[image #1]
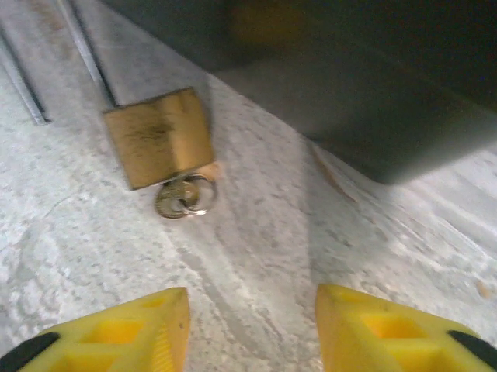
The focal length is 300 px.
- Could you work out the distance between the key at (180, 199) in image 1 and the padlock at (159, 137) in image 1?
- 2.8 cm
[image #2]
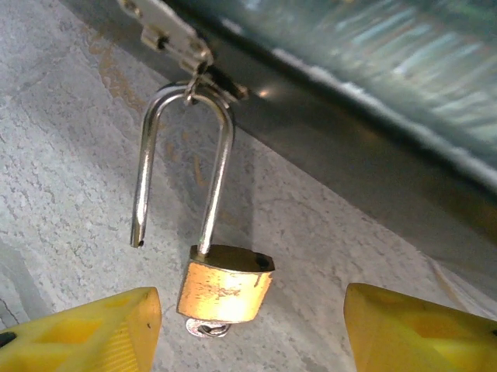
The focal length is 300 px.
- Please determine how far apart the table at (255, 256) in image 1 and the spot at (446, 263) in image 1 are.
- 5.9 cm
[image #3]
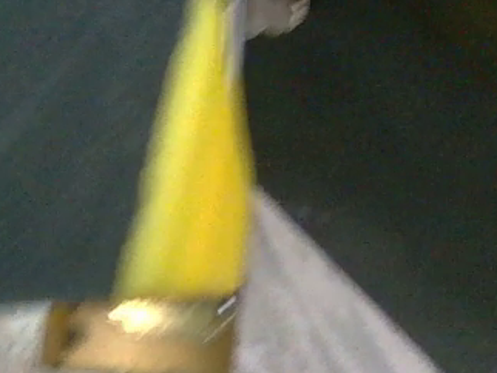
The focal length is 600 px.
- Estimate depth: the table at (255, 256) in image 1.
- 10.4 cm
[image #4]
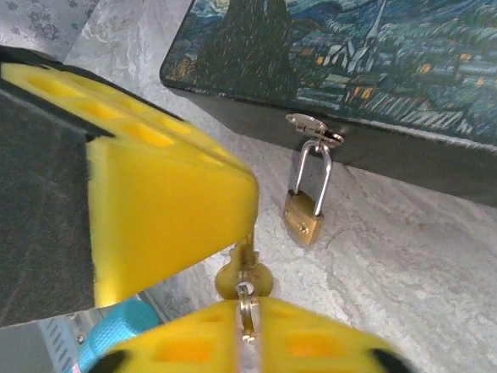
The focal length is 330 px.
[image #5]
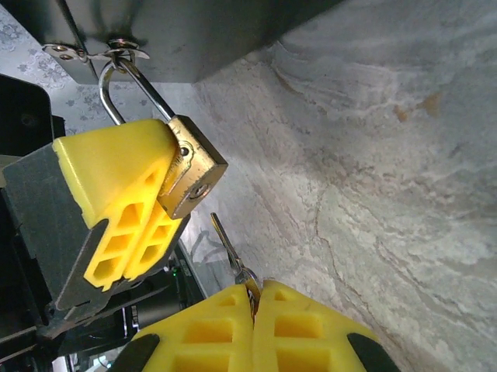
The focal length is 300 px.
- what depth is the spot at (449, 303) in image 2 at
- 10.9 cm
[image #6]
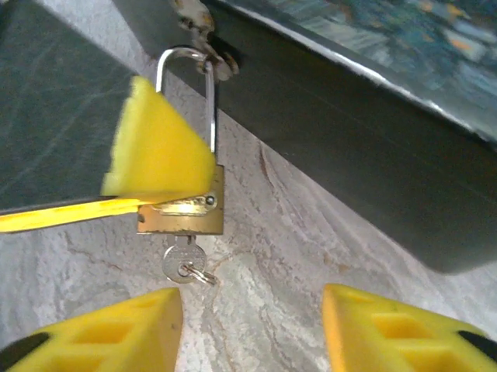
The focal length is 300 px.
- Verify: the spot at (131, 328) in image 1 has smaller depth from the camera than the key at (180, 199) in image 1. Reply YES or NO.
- YES
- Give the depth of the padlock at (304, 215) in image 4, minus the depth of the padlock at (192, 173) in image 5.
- 10.3 cm
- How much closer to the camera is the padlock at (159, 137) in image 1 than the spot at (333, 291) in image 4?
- 11.5 cm
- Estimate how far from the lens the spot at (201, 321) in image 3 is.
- 8.6 cm
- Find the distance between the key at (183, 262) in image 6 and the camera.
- 10.5 cm
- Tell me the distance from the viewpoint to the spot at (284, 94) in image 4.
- 16.4 cm
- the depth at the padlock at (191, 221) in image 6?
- 10.3 cm
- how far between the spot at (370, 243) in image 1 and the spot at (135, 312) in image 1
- 7.2 cm
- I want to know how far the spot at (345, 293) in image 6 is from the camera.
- 8.3 cm
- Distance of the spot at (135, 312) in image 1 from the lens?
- 7.3 cm
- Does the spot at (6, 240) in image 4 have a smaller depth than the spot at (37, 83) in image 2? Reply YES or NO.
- YES
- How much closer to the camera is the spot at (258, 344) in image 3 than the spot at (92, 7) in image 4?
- 42.8 cm
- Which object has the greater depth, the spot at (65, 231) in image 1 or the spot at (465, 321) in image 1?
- the spot at (65, 231) in image 1
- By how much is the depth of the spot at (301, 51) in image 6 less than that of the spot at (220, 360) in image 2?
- 4.5 cm
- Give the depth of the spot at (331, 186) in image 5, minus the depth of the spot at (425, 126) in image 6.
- 3.8 cm
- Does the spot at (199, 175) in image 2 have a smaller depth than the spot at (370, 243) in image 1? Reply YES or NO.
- NO
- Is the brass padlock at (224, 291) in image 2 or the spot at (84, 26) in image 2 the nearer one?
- the brass padlock at (224, 291) in image 2
